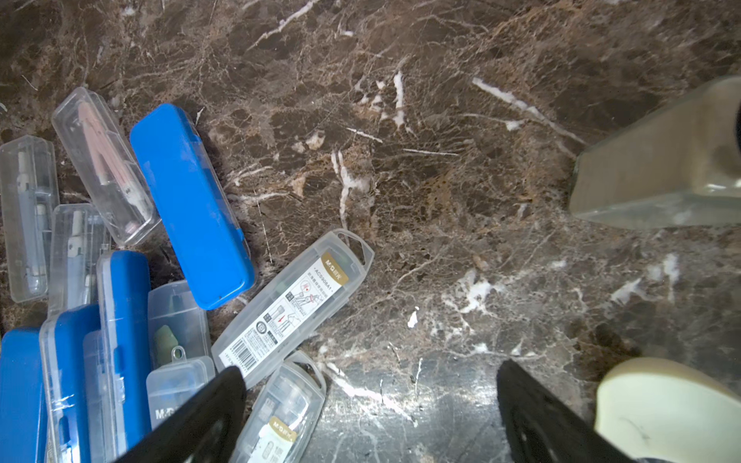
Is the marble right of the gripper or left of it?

right

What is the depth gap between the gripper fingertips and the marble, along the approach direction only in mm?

145

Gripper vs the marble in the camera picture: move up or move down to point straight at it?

up

